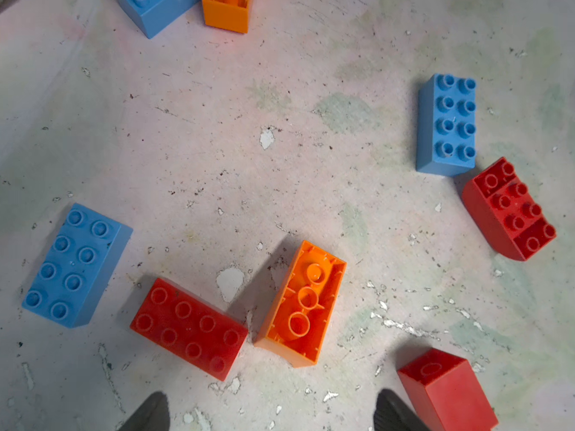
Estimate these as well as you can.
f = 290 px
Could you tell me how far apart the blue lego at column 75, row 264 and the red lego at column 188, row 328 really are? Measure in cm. 7.6 centimeters
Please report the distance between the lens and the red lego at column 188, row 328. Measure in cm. 16.9 centimeters
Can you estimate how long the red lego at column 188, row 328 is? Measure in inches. 2.5 inches
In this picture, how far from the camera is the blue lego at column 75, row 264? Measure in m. 0.169 meters
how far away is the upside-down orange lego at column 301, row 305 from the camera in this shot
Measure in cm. 16.8 centimeters
